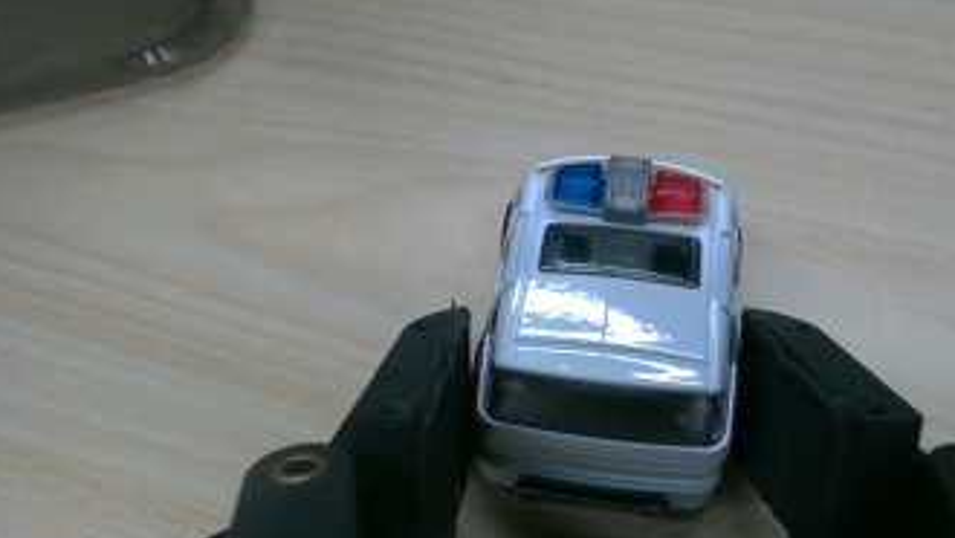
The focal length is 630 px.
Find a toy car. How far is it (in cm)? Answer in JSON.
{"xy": [606, 354], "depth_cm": 8.1}
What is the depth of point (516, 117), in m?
0.149
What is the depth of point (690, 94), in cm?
15.1
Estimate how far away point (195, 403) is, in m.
0.117
